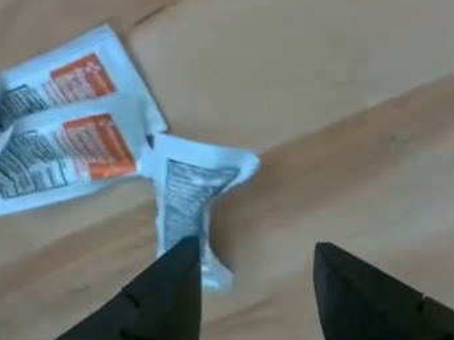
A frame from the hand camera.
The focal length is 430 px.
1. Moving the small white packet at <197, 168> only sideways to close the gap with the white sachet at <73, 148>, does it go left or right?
left
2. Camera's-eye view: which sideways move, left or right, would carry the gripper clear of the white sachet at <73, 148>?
right
